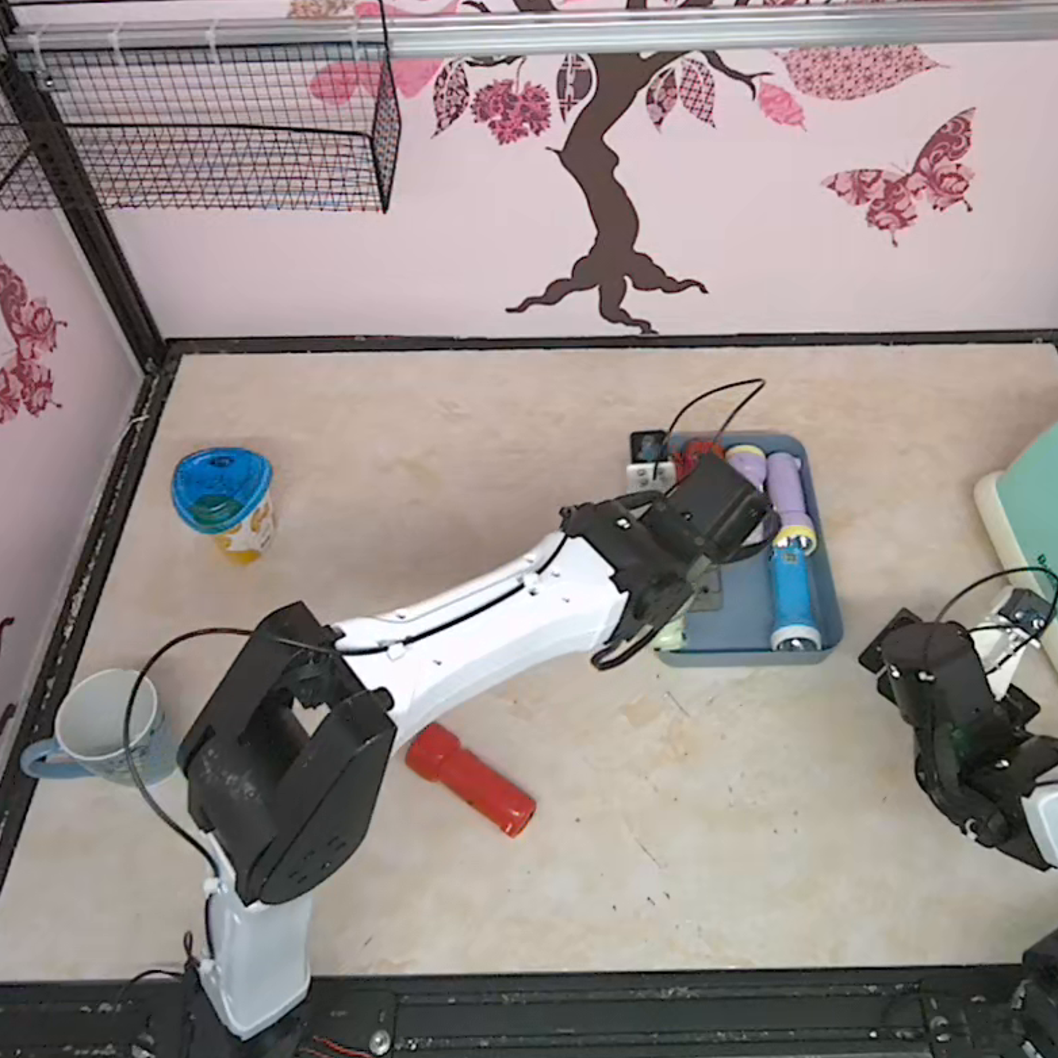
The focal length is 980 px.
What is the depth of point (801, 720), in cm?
92.6
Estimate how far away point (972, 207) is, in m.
1.168
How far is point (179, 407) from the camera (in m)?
1.193
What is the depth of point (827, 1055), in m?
0.753
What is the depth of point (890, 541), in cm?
105.6
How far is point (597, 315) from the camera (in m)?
1.253
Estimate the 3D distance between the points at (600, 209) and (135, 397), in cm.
63.5
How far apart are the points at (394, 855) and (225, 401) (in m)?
0.594
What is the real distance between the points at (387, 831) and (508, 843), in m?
0.113
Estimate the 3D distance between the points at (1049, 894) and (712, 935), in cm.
28.6
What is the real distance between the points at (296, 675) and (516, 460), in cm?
60.5
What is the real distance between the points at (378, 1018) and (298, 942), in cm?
19.9
